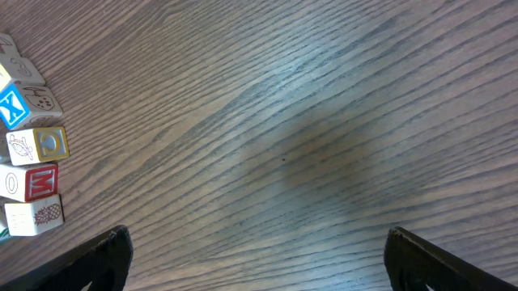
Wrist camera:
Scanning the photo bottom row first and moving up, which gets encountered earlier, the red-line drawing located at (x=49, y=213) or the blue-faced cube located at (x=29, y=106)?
the red-line drawing
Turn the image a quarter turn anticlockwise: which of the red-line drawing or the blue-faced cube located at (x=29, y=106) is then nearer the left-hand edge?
the blue-faced cube
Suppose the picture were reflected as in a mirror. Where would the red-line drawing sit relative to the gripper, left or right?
right
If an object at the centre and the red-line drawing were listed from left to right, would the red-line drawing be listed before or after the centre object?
before
